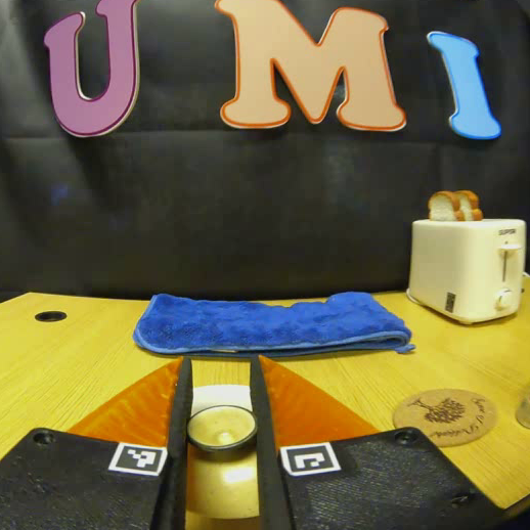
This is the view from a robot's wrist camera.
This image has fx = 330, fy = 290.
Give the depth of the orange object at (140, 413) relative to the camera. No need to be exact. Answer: About 9 centimetres.
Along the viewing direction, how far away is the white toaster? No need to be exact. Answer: About 37 centimetres.
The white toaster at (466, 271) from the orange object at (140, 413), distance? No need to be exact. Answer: About 45 centimetres.
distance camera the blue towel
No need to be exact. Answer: About 37 centimetres.
